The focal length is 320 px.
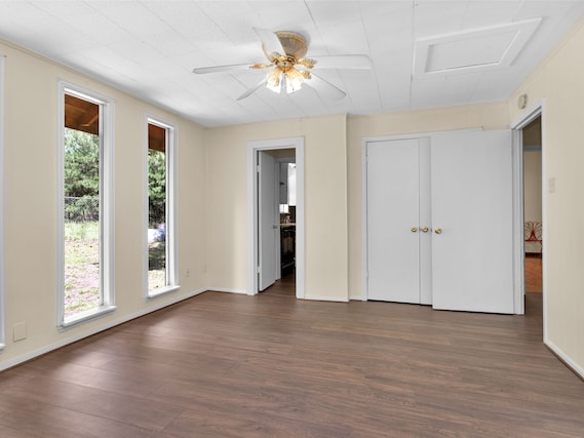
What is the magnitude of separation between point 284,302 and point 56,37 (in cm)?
337

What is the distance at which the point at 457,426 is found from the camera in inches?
64.9

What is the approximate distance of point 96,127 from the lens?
3.13 m

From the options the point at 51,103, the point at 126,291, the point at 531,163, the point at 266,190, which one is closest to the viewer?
the point at 51,103

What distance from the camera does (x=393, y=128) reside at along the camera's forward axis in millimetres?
4028

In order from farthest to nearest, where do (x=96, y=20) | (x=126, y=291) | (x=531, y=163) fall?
(x=531, y=163) > (x=126, y=291) > (x=96, y=20)

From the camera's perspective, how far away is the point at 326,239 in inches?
164

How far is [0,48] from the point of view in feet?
7.53

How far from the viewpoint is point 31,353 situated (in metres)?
2.47

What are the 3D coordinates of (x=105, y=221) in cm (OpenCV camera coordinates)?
(-184, 2, 316)

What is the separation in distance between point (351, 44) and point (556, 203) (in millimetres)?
1981

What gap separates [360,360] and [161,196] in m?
2.97

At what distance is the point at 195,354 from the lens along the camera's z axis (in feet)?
8.37

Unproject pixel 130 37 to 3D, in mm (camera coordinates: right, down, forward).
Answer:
(-1157, -1307, 2310)

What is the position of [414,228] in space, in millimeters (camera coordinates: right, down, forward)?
(1516, 113, 3939)

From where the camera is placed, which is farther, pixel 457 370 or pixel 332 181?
pixel 332 181

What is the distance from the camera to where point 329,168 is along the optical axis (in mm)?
4135

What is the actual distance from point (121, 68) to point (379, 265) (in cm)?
348

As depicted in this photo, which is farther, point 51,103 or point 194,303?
point 194,303

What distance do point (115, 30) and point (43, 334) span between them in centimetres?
238

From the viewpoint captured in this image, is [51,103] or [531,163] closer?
[51,103]

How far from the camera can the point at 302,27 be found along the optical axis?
214cm

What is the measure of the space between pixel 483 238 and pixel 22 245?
4345 millimetres
